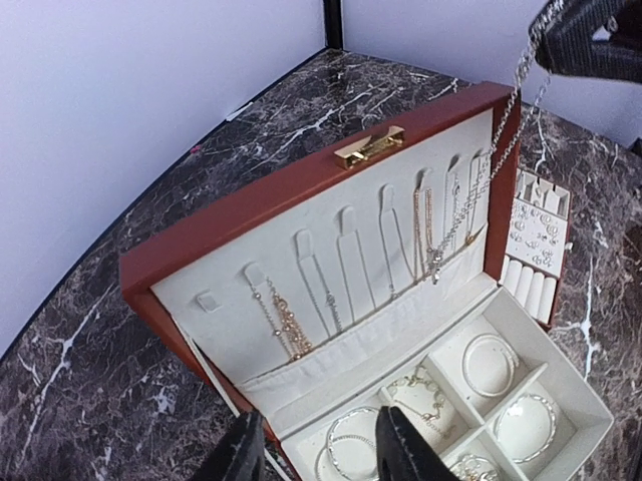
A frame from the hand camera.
In this image, the depth of pixel (174, 79) is roughly 0.456m.
Relative to the camera, pixel (246, 211) sits at a depth of 0.130m.
Of pixel (502, 457) and pixel (120, 196), the lower depth value goes to pixel (502, 457).
Seen from the camera, of pixel (324, 231) and pixel (105, 227) the further one is pixel (105, 227).
The depth of pixel (296, 454) is 0.258m.
